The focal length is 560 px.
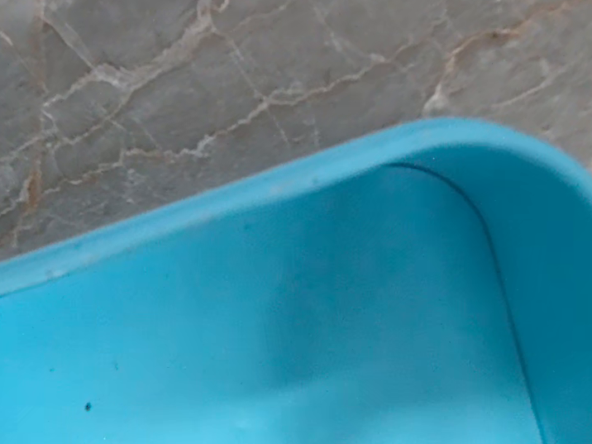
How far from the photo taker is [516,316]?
12.0 cm

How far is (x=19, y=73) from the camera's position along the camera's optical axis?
13.1 cm

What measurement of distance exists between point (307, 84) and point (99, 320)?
2.72 inches

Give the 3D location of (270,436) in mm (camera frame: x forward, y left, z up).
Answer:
(123, 6, -46)

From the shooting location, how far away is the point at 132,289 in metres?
0.125

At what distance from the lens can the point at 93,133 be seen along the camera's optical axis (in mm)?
130

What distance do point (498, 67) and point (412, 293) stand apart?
0.050 metres

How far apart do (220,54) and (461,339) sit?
0.081m

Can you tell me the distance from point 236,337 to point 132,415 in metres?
0.030

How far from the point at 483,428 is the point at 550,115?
0.066 meters

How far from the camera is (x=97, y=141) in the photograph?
0.130m

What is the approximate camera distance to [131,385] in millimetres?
124

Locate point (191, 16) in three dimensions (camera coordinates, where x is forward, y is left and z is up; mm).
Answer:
(131, 24, 43)

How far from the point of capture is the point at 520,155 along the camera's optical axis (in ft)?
0.220

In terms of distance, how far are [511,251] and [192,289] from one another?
0.222ft

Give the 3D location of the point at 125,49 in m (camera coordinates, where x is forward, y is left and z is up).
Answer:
(0.131, 0.040, 0.036)

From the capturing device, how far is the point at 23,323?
0.125 meters

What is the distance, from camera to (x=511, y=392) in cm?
12.3
